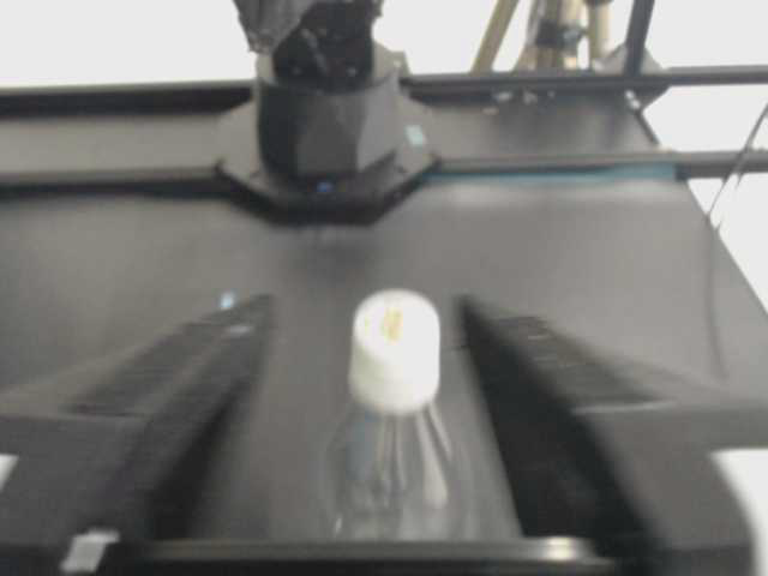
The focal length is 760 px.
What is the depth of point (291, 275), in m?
0.56
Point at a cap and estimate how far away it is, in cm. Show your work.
Location: (396, 329)
Edge pixels: (352, 351), (439, 353)
Apparent size = sqrt((439 - 352)^2 + (353 - 351)^2) = 87 px
Actual size ≈ 2.7 cm
Depth = focal length * actual size / apparent size = 760 * 2.7 / 87 = 23.6 cm
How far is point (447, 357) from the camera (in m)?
0.49
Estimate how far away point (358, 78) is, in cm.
58.9
